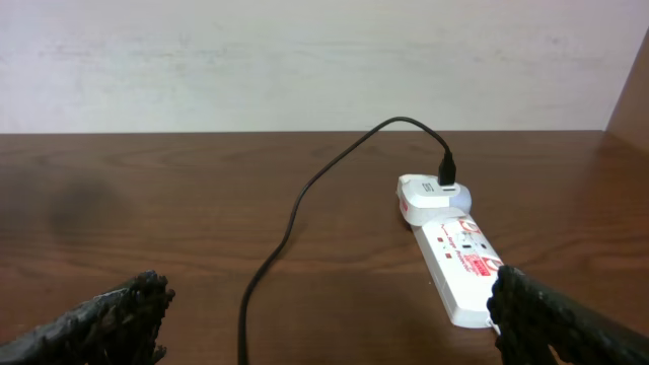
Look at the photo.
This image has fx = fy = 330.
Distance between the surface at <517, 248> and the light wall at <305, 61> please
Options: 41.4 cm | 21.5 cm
41.4 cm
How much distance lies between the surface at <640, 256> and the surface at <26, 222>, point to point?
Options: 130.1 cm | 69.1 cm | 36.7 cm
69.1 cm
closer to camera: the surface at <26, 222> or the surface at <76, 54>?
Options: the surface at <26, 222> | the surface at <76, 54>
the surface at <26, 222>
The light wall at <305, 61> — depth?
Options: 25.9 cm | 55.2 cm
55.2 cm
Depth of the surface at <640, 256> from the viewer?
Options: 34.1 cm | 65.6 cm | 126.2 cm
34.1 cm
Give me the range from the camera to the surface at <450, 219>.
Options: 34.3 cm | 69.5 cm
34.3 cm
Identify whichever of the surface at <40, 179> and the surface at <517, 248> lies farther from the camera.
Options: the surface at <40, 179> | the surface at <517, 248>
the surface at <40, 179>
